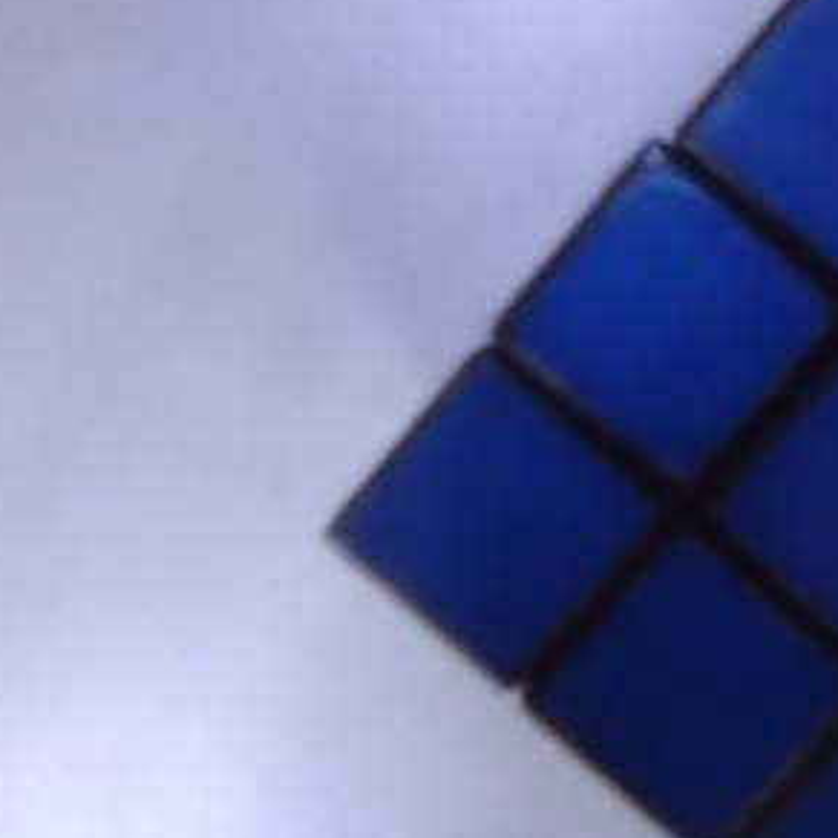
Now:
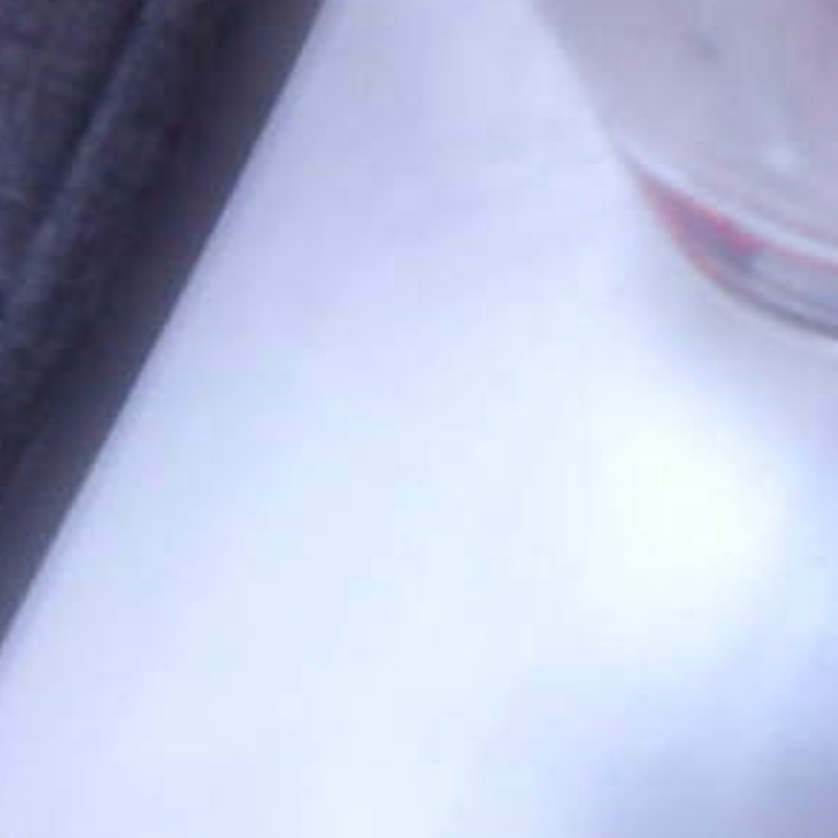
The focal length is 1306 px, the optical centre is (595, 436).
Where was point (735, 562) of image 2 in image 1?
out of view
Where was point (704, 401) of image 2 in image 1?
out of view
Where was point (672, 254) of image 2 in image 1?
out of view
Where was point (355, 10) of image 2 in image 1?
out of view
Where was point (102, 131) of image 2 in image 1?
out of view
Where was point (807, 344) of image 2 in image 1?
out of view
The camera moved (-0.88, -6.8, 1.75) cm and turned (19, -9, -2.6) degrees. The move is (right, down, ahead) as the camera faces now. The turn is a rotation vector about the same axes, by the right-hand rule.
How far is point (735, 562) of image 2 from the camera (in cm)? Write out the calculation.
Same point in image 1: out of view, so can't triangulate
Depth ~ 14.8 cm
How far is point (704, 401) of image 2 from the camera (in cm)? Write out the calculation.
Same point in image 1: out of view, so can't triangulate
Depth ~ 15.3 cm
